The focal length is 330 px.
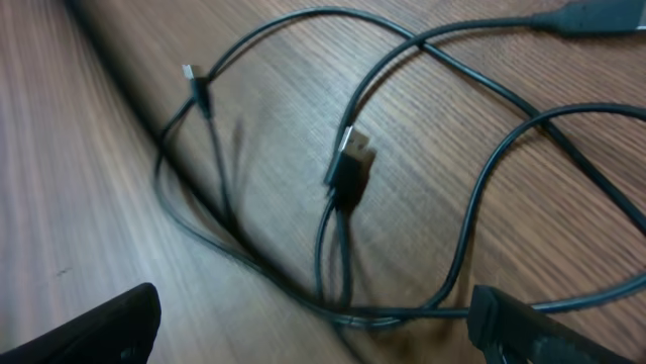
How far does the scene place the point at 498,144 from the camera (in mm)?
141

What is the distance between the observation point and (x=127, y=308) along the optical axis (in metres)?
0.079

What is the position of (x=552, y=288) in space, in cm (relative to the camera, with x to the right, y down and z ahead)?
(8.6, 4.0, 12.0)

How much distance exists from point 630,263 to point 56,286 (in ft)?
0.957

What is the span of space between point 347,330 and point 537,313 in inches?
3.23

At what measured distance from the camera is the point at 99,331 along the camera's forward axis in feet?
0.226

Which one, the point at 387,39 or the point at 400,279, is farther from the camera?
the point at 387,39

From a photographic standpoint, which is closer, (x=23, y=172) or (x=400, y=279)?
(x=400, y=279)

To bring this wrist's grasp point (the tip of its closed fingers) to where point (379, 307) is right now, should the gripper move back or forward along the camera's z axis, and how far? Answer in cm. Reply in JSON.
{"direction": "forward", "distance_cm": 4.3}

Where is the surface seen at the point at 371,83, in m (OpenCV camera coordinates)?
(0.027, -0.051, 0.171)

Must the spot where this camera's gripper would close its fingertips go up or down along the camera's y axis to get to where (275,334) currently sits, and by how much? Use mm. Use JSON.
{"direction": "down", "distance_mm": 35}

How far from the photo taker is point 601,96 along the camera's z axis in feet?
0.439

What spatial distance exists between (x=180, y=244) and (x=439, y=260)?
0.135 metres

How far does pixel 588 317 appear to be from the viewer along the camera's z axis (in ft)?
0.373

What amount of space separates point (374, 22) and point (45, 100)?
0.276 metres

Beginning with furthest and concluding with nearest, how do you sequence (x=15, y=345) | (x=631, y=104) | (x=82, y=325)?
(x=15, y=345), (x=631, y=104), (x=82, y=325)

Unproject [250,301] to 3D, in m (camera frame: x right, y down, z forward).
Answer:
(-0.033, 0.058, 0.157)

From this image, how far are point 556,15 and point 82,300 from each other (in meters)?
0.290

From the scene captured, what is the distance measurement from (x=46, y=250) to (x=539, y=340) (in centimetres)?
27.2

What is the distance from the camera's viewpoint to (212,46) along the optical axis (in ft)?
0.727

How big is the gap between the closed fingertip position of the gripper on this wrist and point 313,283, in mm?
56

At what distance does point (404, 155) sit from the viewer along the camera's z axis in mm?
154

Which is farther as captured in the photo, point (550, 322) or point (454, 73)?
point (454, 73)

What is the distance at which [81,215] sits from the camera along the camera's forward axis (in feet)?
0.706

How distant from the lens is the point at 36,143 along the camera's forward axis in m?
0.257

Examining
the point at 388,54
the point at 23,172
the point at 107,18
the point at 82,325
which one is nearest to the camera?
the point at 82,325

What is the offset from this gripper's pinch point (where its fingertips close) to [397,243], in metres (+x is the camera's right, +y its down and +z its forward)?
(0.034, -0.008, 0.048)
